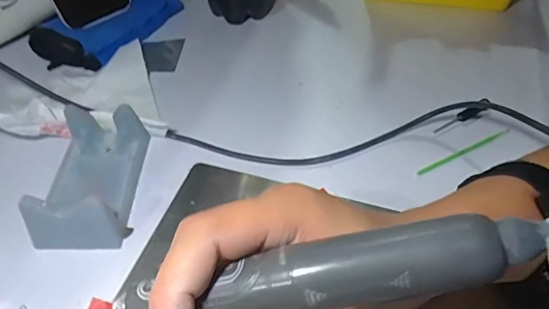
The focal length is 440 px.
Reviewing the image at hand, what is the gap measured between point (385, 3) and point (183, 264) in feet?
1.48

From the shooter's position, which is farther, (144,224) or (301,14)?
(301,14)

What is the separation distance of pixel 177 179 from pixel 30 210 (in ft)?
0.34

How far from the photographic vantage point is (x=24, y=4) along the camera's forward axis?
1.459ft

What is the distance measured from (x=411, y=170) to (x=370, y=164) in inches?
1.28

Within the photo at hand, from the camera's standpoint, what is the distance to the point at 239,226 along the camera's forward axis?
6.78 inches

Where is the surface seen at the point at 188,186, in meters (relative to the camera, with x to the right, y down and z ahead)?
(-0.066, 0.025, 0.340)

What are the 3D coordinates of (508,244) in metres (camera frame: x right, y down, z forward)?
(0.082, 0.032, 0.157)

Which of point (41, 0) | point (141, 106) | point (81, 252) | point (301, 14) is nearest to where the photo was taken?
point (81, 252)

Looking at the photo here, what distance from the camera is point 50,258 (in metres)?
0.30

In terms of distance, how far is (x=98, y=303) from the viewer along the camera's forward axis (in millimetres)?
276

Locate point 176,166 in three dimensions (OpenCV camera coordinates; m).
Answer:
(-0.078, 0.010, 0.354)

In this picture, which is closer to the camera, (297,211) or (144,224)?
(297,211)

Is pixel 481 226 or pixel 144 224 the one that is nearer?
pixel 481 226

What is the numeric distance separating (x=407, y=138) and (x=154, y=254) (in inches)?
8.67

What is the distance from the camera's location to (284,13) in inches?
20.01

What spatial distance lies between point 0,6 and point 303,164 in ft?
1.09

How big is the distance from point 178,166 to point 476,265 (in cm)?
25.0

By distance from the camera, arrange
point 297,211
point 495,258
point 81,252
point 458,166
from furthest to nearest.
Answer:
point 458,166
point 81,252
point 297,211
point 495,258

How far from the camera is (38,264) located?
0.30m

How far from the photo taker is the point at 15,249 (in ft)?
1.00

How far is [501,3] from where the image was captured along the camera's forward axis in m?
0.50

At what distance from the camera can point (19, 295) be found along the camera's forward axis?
0.932 feet
